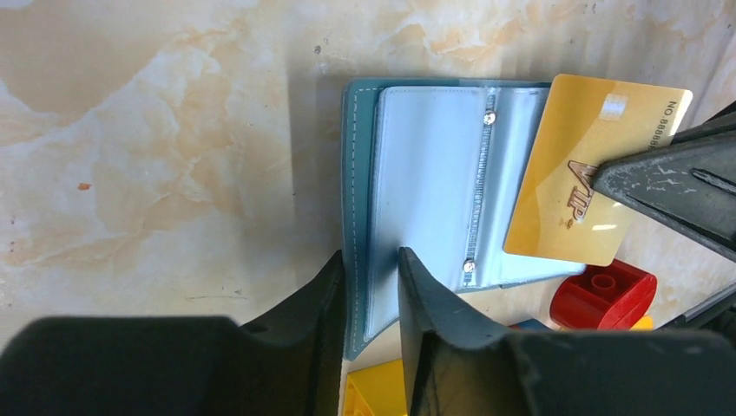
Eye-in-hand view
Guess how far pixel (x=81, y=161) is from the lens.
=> 101mm from the camera.
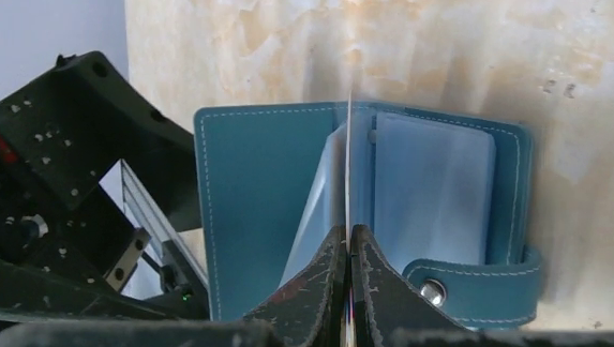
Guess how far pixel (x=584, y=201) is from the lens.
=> 132mm from the camera.
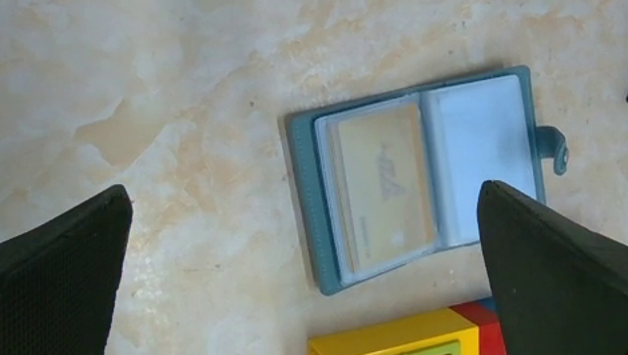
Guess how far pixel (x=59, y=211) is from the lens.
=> 281mm from the camera.
